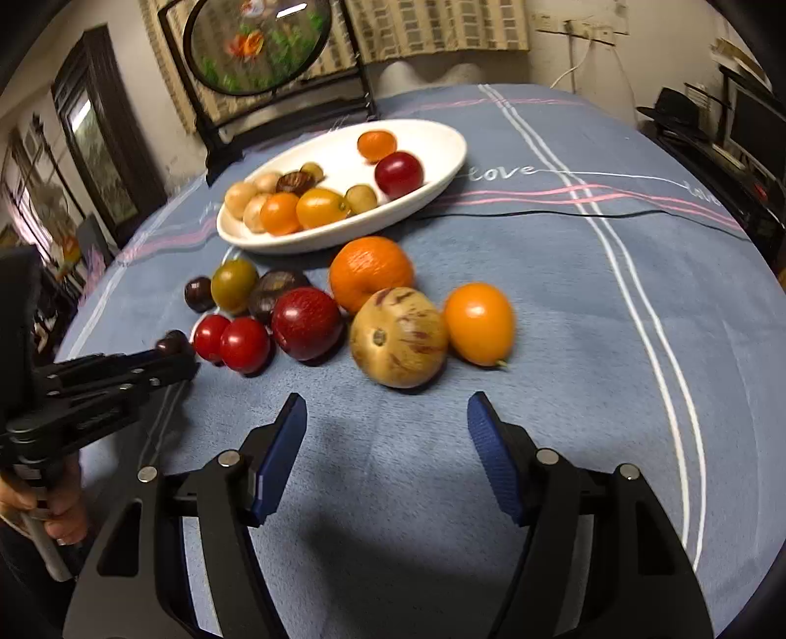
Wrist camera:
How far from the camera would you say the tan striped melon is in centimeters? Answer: 12.1 centimetres.
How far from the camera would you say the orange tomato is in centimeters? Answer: 12.5 centimetres.
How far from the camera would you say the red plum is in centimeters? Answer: 14.4 centimetres.
